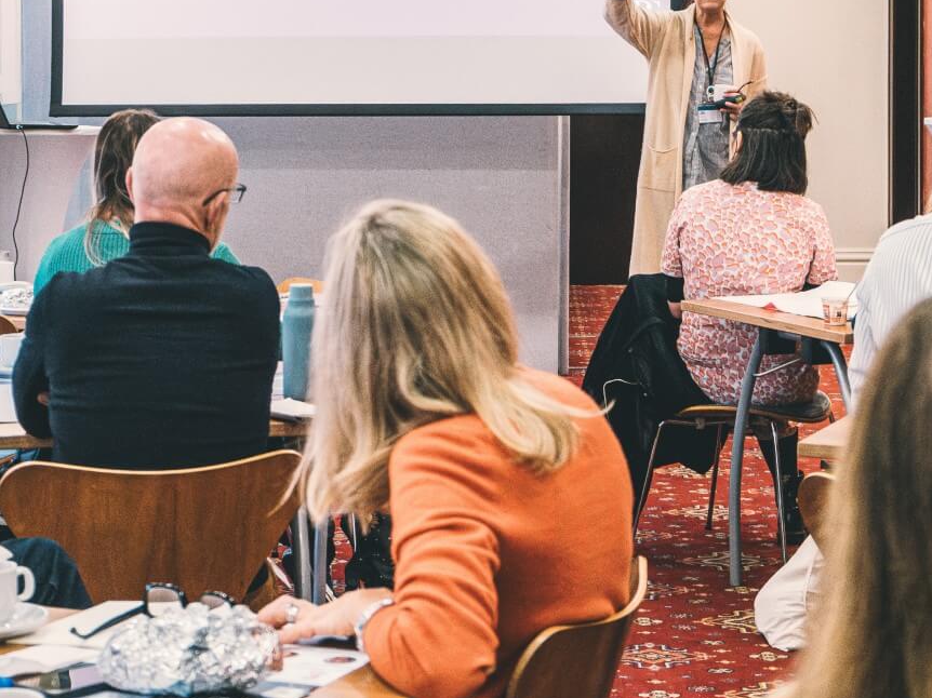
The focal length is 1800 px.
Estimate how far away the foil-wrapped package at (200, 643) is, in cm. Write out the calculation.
Edge pixels: (98, 660), (281, 645)
Physical size ~ 19.7 cm
Size in the image = sqrt((281 - 98)**2 + (660 - 645)**2) = 184 px
Depth = focal length * physical size / size in the image = 1800 * 19.7 / 184 = 192.7 cm
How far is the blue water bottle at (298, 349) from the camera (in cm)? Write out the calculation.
Edge pixels: (300, 281), (294, 400)
Physical size ~ 25.0 cm
Size in the image = sqrt((300 - 294)**2 + (400 - 281)**2) = 119 px
Depth = focal length * physical size / size in the image = 1800 * 25.0 / 119 = 378.2 cm
